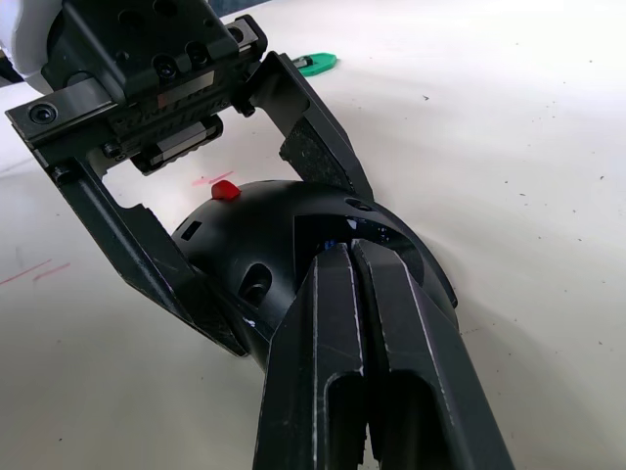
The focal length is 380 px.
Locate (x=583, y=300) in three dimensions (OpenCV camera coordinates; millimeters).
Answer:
(74, 18, 104)

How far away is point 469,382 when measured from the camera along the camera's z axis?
0.057 meters

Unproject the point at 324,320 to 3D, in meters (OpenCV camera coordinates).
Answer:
(0.002, 0.014, 0.063)

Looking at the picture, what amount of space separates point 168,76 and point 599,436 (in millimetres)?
136

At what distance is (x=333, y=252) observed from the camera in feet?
0.302

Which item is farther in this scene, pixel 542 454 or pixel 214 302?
pixel 214 302

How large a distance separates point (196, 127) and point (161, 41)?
4.2 cm

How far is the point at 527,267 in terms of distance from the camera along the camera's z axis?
0.116 m

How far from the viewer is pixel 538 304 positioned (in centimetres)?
10.6

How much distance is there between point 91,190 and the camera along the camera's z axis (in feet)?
0.352

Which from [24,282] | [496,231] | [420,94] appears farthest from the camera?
[420,94]

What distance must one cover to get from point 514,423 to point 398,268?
0.148 ft

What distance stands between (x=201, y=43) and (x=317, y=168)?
2.19 inches

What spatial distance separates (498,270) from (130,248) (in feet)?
0.349

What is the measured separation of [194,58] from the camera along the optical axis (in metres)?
0.116

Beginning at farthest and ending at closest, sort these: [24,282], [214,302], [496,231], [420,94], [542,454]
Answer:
[420,94], [24,282], [496,231], [214,302], [542,454]

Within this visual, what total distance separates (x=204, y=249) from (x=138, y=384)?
0.043 m

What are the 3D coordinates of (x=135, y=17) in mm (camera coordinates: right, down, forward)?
(-50, -61, 108)

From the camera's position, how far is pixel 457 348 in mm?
62

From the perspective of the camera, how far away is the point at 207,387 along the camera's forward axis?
10.5 centimetres

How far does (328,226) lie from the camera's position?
0.339 feet

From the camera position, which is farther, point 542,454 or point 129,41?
point 129,41
